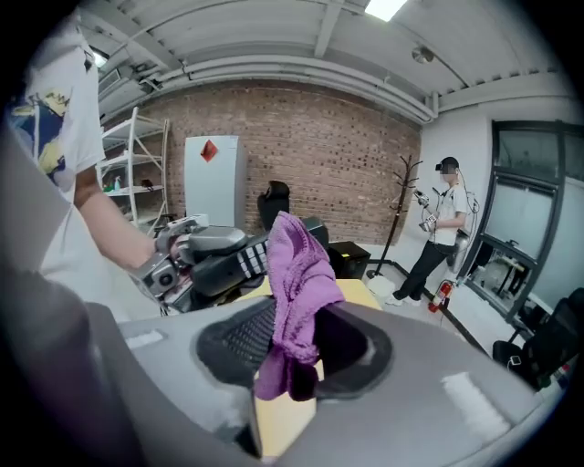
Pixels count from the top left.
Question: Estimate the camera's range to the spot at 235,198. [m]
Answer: Looks like 1.25 m.

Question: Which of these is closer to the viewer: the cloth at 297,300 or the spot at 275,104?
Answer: the cloth at 297,300

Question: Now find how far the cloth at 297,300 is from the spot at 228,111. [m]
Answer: Roughly 2.22 m in a straight line.

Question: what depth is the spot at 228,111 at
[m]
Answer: Close to 1.34 m.

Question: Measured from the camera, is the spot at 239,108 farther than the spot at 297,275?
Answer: yes

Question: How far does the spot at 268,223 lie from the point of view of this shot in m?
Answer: I'd estimate 1.30 m.

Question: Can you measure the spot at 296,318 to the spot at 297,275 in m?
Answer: Best guess: 0.03 m.

